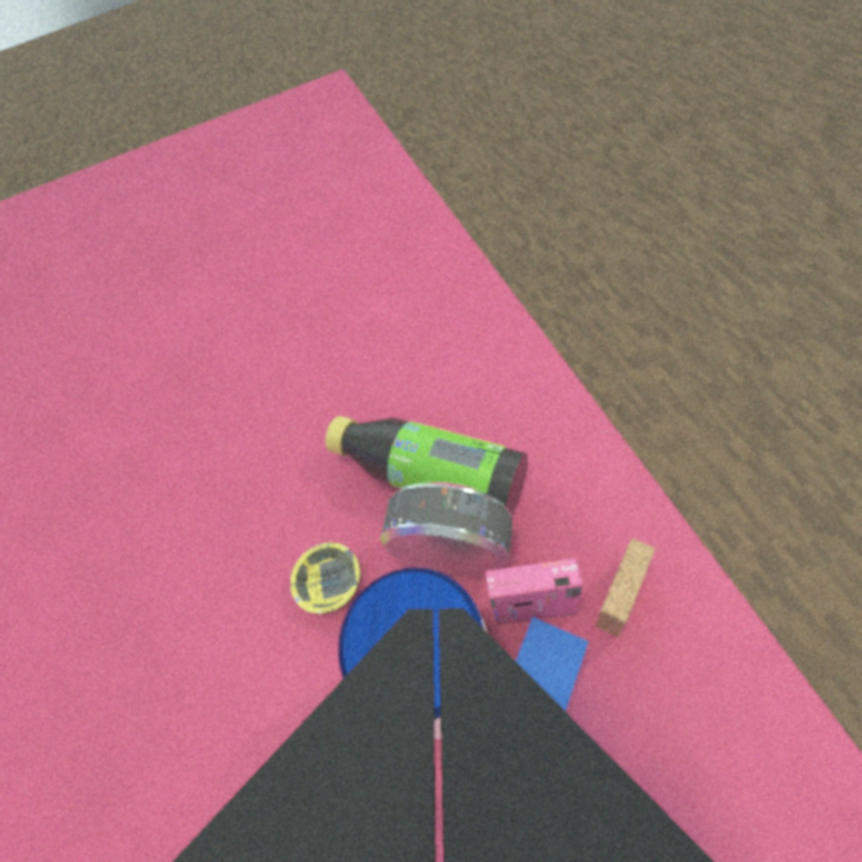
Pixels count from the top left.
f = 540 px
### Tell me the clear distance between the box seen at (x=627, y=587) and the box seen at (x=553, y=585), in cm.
1.4 centimeters.

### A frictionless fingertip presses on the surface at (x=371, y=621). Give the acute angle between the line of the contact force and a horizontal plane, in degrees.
90 degrees.

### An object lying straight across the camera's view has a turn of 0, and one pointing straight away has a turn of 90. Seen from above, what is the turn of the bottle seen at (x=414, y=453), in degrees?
23 degrees.

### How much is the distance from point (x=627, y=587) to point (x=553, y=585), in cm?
5.2 centimeters.

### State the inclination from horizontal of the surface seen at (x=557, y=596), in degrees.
90 degrees.

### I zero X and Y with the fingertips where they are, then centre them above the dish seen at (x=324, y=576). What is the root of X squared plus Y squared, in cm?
16.2 centimeters.

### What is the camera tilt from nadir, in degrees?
34 degrees.

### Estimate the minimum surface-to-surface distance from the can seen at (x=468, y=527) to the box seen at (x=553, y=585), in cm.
1.2 centimeters.

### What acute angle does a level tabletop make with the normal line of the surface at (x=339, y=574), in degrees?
90 degrees.

